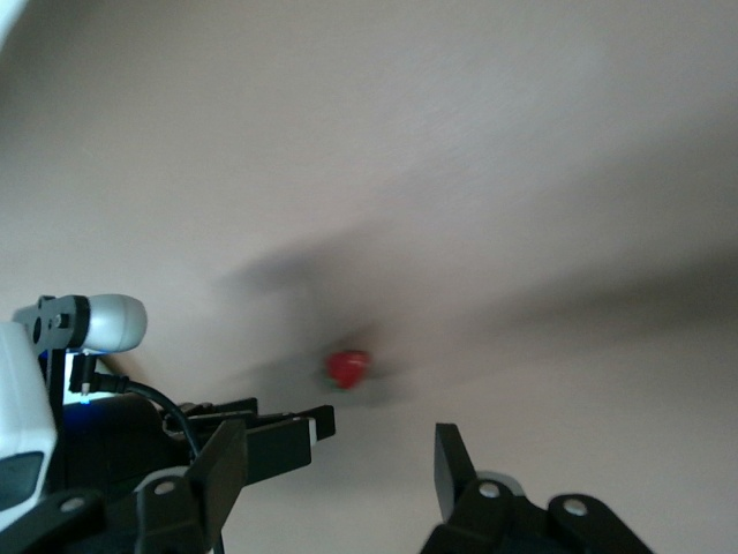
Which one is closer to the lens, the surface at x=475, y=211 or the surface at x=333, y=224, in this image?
The surface at x=475, y=211
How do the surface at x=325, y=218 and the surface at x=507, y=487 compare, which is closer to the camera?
The surface at x=507, y=487
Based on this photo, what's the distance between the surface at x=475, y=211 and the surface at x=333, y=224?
About 107 mm
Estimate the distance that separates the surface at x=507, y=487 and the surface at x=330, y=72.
About 277 mm
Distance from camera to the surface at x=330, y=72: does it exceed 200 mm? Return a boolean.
True
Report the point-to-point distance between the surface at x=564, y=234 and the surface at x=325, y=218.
About 167 mm
